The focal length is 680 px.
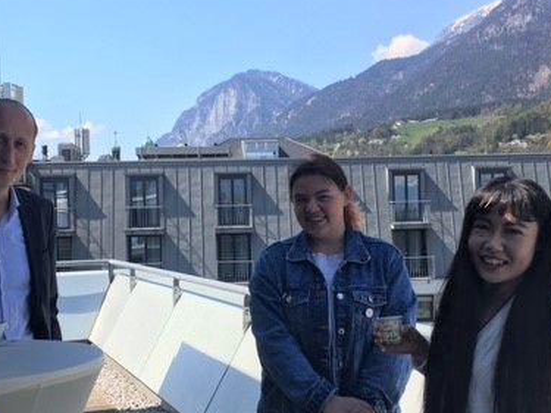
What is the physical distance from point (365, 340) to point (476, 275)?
0.45m

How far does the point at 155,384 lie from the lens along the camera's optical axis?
17.9 ft

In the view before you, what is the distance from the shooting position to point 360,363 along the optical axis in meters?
2.01

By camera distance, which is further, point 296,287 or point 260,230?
point 260,230

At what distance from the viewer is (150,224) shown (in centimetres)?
3298

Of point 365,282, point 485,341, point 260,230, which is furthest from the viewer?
point 260,230

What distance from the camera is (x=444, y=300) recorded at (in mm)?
1753

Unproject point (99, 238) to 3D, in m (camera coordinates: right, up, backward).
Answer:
(-8.46, -1.56, -32.21)

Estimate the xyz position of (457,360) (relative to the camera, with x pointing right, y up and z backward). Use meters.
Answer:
(0.43, -0.37, -1.61)

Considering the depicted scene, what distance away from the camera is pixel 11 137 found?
215cm

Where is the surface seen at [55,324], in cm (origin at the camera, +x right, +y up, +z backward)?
(-79, -42, -239)

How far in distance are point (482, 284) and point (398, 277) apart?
0.42 meters

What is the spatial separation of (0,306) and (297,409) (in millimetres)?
1014

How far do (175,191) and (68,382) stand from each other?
31707mm

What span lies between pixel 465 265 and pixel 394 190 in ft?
111

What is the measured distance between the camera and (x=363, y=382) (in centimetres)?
198

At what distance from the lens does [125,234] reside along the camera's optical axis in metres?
32.3

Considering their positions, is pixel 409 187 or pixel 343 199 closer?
pixel 343 199

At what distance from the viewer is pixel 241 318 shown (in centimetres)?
461

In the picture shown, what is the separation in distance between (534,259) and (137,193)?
1266 inches

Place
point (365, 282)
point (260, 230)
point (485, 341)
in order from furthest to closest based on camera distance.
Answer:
point (260, 230) → point (365, 282) → point (485, 341)

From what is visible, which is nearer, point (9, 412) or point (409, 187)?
point (9, 412)

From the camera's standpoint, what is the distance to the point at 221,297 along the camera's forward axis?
17.5 feet
